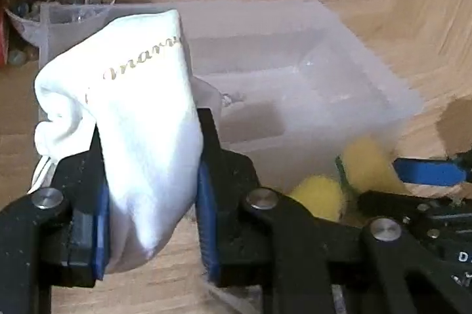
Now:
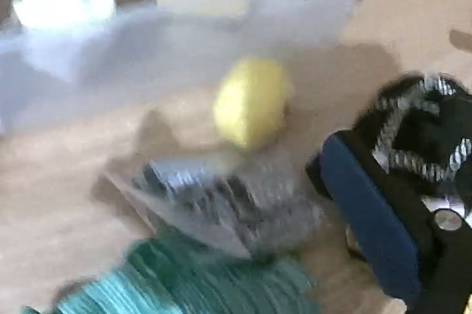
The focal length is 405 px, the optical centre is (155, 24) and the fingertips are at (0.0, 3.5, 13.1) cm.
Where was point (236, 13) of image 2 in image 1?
[294, 127]
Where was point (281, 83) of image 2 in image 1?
[335, 196]
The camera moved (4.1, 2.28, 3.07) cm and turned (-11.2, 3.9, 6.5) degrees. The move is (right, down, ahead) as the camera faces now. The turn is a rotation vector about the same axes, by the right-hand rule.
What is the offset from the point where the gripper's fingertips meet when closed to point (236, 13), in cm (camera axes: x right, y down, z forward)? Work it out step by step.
In image 1: (294, 127)
Lens distortion: too large to triangulate
Depth by eye ~ 19.9 cm
Right of the camera = (x - centre x) * depth / focal length = (236 - 155) * 19.9 / 405 = 4.0 cm
Down from the camera = (y - centre y) * depth / focal length = (13 - 24) * 19.9 / 405 = -0.5 cm
Offset = (right, down, depth) - fingertips = (4.0, -0.5, 19.9) - (0.0, 3.5, 13.1) = (4.0, -4.0, 6.8) cm
Would the fingertips close on that exact spot? no
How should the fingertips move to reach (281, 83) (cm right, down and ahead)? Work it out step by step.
In image 1: (335, 196)
Lens distortion: too large to triangulate
Depth by eye ~ 19.8 cm
Right of the camera ~ 6.4 cm
Down from the camera ~ 3.0 cm
Offset = (right, down, depth) - fingertips = (6.4, 3.0, 19.8) - (0.0, 3.5, 13.1) = (6.4, -0.5, 6.7) cm
Would the fingertips close on that exact spot? no
